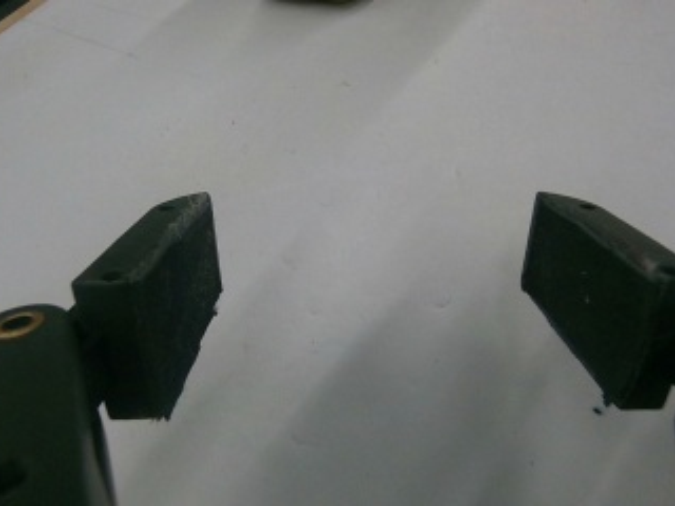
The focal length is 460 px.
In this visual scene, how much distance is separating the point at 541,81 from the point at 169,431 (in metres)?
0.168

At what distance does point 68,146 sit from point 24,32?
165 millimetres

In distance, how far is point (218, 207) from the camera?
17.2 cm

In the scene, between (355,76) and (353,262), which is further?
(355,76)

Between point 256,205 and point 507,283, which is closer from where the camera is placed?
point 507,283

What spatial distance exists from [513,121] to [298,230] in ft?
0.271

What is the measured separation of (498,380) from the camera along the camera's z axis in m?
0.112

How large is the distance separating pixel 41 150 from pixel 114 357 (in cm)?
20.0

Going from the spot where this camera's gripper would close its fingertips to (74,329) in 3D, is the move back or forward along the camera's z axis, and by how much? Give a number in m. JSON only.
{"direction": "back", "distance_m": 0.033}

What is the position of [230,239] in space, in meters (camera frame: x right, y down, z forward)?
(-0.037, -0.005, 0.162)

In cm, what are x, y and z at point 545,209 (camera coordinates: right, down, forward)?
(4.3, -0.9, 9.4)

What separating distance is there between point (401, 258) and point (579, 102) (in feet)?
0.270

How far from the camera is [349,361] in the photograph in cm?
12.6

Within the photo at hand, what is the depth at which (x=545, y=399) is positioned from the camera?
0.351 ft

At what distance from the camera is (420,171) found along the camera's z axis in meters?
0.155

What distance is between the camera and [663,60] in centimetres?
15.1

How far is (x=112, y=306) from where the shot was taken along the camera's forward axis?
74mm

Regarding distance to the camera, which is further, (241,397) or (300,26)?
(300,26)

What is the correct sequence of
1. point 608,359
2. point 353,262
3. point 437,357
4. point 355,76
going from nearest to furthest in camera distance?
point 608,359
point 437,357
point 353,262
point 355,76

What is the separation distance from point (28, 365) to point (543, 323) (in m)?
0.109

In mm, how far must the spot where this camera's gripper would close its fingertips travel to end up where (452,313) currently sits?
37

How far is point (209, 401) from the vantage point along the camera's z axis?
0.431 feet

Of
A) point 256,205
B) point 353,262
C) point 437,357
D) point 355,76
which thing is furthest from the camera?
point 355,76

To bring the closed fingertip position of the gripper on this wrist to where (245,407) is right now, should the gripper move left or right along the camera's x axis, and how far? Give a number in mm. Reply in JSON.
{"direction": "left", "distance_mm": 33}

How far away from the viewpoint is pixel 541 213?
3.76 inches

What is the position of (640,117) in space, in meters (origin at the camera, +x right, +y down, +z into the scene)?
(0.096, -0.043, 0.142)

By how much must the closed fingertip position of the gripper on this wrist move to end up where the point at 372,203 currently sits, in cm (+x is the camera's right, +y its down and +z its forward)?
(0.4, -1.2, 4.6)
